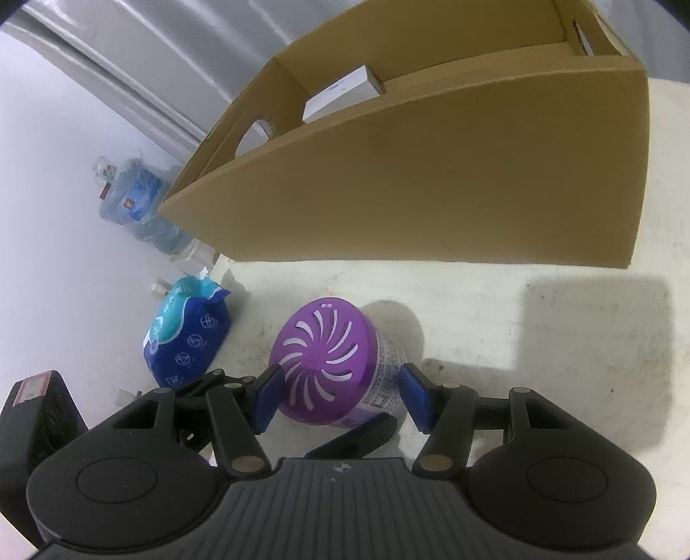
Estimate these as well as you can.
Operator: Pixel <98, 204>: more than 2 metres from the lens or not? Answer in JSON.
Robot: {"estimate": false}
Operator: What's the camera's distance to pixel <512, 341> (meters)? Answer in JSON.
Robot: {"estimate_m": 0.157}
Operator: hey which is further back, pixel <201, 331> or pixel <562, 85>
Answer in JSON.
Robot: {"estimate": "pixel <201, 331>"}
Operator: How far from the camera would you say pixel <476, 177> is (meters)? Answer in JSON.
Robot: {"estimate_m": 0.121}
Operator: pixel <122, 374> further than 2 metres from cam
Answer in JSON.
Robot: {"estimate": false}
